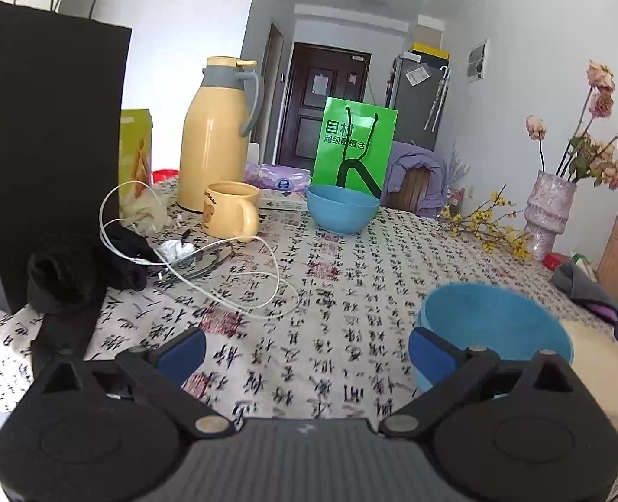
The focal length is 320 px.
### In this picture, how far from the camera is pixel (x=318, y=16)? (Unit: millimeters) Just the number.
3929

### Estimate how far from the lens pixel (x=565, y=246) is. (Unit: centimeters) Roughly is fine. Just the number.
99

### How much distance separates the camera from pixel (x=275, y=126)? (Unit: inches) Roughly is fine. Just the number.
184

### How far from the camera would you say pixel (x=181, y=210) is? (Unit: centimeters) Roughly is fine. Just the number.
61

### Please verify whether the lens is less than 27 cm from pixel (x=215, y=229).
no

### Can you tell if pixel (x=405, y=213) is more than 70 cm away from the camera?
yes

